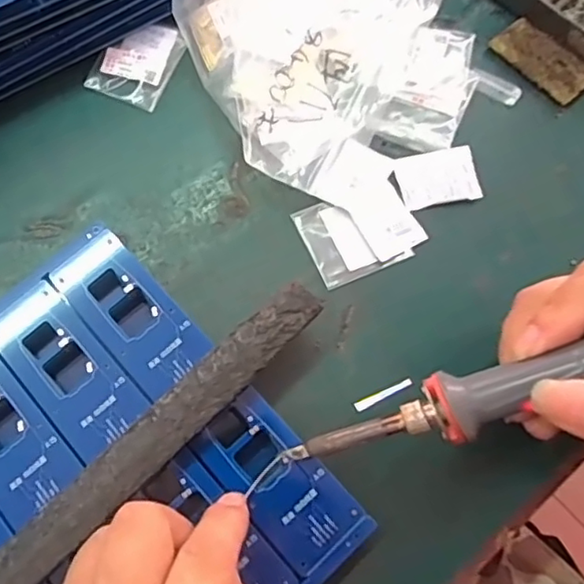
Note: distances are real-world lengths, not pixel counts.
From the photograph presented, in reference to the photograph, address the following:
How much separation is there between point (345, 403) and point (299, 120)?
15.1cm

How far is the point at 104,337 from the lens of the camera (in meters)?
0.278

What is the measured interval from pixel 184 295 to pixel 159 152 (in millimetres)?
88

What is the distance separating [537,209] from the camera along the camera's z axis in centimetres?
35.3

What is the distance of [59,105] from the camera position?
1.076ft

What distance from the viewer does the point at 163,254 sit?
1.028 feet

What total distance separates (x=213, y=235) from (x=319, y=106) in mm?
90

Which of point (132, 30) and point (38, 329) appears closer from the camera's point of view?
point (38, 329)

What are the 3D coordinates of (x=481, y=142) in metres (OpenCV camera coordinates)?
(0.100, -0.085, 0.356)

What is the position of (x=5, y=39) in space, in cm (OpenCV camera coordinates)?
(-16.0, -14.1, 29.9)

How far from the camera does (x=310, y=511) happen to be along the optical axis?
274mm

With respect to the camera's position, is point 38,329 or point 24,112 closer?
point 38,329

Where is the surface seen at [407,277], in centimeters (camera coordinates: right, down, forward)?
(5.5, -0.9, 33.1)

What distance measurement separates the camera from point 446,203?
1.128 feet

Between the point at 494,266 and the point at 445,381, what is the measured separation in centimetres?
10.7

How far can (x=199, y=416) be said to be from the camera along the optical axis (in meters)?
0.260

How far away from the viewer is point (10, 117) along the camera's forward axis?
31.9 centimetres

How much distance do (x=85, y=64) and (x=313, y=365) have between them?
220 millimetres

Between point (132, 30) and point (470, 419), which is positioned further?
point (132, 30)

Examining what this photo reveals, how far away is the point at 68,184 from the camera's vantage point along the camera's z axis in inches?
12.46

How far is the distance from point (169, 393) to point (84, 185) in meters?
0.135
